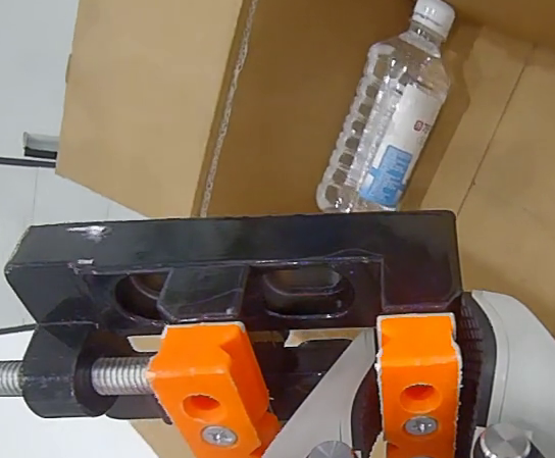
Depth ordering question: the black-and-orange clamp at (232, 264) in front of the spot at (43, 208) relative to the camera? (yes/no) Yes.
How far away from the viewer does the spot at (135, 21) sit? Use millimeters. Around 401 mm.
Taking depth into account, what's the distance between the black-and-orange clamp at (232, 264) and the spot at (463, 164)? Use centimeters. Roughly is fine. Around 33 cm.
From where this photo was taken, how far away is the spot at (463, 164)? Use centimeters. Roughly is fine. Around 40 cm.
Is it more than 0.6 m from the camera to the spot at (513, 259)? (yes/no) No.
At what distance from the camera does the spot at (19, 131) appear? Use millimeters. Around 966 mm.
